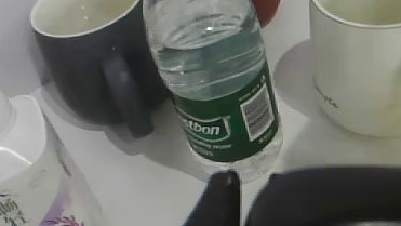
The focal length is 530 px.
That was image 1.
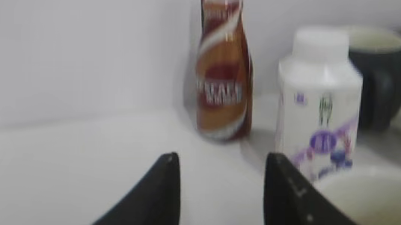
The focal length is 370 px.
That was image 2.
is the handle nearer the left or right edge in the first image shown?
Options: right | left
left
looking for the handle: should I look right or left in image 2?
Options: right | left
right
